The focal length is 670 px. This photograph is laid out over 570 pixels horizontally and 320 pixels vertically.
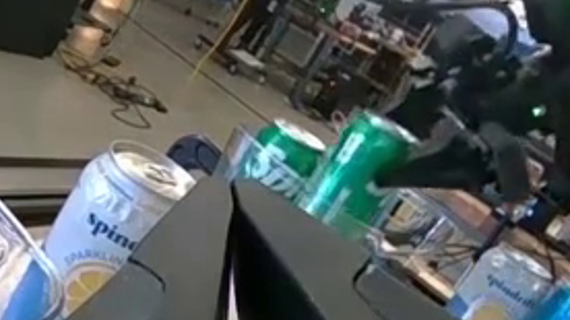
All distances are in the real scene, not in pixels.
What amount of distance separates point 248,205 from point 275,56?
15.656ft

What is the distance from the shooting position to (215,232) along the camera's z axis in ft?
0.275

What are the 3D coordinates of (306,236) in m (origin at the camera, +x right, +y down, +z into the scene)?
(0.002, 0.009, 0.084)

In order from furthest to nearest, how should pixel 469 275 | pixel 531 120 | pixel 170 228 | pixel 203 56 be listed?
pixel 203 56 > pixel 469 275 > pixel 531 120 > pixel 170 228

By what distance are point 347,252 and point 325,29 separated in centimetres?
477.5

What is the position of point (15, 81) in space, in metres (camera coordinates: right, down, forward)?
(-1.366, -0.392, 3.221)

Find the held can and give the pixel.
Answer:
(360,166)

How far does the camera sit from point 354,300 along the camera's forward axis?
0.069 metres

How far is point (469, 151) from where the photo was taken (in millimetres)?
536

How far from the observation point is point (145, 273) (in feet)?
0.233

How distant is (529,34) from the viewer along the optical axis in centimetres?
55.5

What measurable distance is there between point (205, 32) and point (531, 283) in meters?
4.284

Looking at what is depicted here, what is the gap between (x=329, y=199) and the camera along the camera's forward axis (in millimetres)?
569

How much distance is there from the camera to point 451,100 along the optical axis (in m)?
0.568

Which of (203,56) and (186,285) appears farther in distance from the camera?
(203,56)

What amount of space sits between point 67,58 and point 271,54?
1.545 metres

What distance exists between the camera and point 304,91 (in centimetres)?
484.4

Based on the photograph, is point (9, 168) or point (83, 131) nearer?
point (9, 168)
